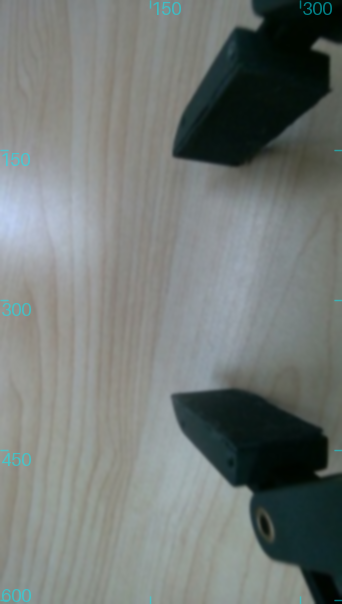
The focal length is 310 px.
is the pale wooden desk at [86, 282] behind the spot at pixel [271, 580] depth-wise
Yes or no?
yes

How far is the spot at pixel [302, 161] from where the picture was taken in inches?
3.7

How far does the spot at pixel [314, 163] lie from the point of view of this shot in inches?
3.6

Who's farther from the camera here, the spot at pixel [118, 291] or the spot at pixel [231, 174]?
spot at pixel [118, 291]

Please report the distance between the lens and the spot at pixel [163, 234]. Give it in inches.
4.6

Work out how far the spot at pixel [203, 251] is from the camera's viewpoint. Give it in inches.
4.3

